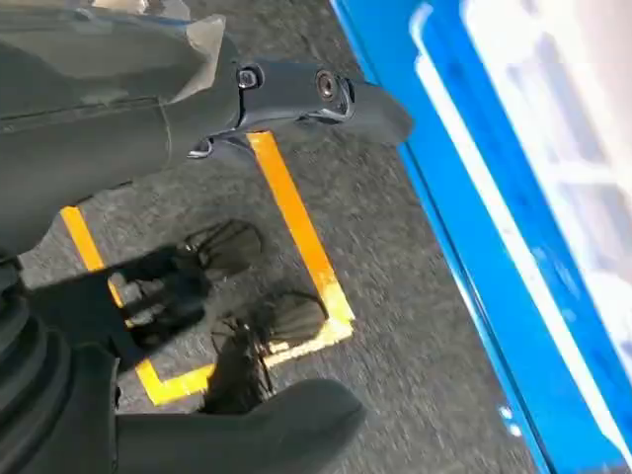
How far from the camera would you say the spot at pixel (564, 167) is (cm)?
20.9 cm
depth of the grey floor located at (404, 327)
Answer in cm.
71.6 cm
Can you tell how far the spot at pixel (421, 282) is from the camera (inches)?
27.6 in
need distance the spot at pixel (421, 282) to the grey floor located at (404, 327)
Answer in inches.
3.2 in
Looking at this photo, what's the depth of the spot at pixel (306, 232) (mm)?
723 mm
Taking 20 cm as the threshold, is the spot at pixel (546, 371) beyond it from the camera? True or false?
True
